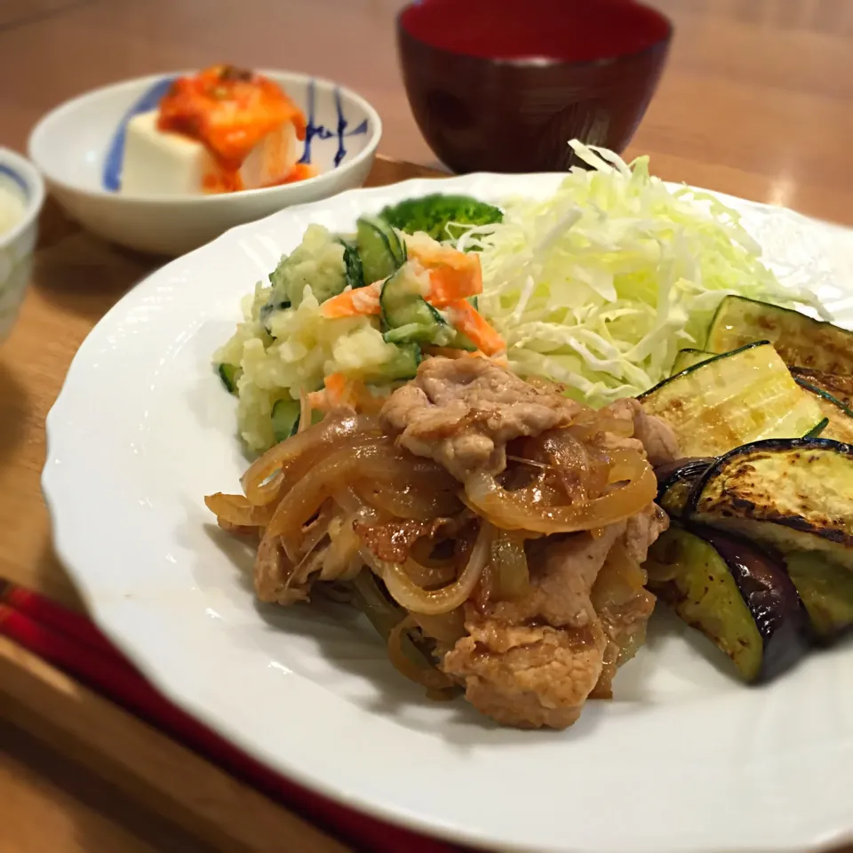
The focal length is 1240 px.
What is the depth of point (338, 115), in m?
0.580
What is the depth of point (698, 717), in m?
0.297
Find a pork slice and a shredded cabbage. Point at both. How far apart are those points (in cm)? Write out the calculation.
Pork slice: at (471, 413), depth ≈ 31.2 cm
Shredded cabbage: at (615, 276), depth ≈ 44.9 cm
Gap across the image ≈ 7.7 cm
Depth gap = 44.9 - 31.2 = 13.7 cm
Total distance = sqrt(gap across the image^2 + depth gap^2) = sqrt(7.7^2 + 13.7^2) = 15.7 cm
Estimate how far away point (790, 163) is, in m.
0.640
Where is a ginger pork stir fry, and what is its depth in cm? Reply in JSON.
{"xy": [473, 531], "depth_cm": 31.2}
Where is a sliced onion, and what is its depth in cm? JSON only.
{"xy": [568, 514], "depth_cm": 30.4}
